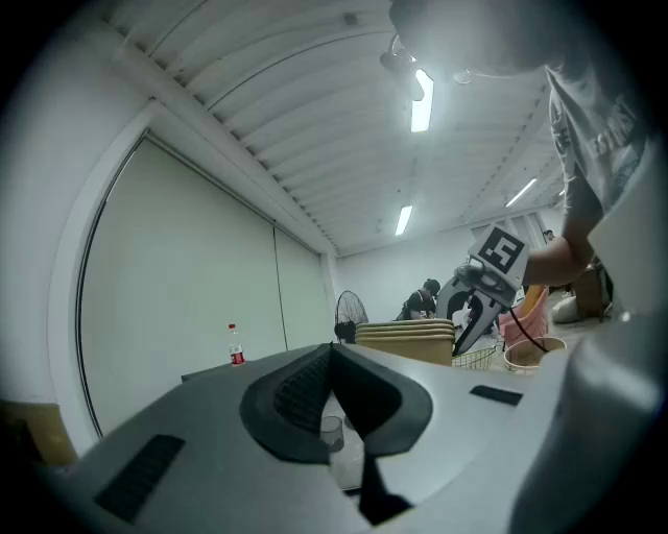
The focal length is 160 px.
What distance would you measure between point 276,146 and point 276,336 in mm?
1862

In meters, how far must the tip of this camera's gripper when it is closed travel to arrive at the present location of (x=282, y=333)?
1.683

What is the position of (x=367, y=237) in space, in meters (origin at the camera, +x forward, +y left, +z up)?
(3.292, -0.761, 0.625)

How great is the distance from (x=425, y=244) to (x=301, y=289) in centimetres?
298.3

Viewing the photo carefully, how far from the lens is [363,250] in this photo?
3.673 meters

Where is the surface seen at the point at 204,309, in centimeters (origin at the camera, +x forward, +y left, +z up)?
(85.4, 85.0, -28.5)

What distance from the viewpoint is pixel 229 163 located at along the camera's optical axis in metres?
1.021

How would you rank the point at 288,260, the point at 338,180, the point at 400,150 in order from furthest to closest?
the point at 288,260
the point at 338,180
the point at 400,150

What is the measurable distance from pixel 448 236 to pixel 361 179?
9.276ft

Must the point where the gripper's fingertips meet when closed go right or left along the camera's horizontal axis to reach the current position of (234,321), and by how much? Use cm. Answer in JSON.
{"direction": "left", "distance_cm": 76.0}

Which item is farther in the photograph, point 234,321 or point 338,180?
point 338,180

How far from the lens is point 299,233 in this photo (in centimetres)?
229.7

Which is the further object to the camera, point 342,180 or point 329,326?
point 329,326

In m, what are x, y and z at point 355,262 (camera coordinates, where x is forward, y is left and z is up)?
(3.682, -0.543, 0.095)

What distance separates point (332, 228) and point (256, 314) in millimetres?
1978

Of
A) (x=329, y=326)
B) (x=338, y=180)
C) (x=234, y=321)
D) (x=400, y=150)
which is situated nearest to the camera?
(x=234, y=321)

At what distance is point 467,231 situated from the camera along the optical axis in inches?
123.69

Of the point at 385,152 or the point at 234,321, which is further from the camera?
the point at 385,152

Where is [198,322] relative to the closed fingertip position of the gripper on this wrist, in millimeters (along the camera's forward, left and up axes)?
(683, 858, -307)

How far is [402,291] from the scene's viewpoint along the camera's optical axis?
3236 mm

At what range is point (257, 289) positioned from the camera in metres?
1.399

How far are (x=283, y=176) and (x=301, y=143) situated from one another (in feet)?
1.469

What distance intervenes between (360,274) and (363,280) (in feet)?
0.467

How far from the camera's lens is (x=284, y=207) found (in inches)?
70.09

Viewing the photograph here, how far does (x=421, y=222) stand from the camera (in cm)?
295.7

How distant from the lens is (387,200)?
89.04 inches

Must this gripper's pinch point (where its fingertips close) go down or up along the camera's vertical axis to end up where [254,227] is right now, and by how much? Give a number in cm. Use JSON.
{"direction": "up", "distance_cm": 46.4}
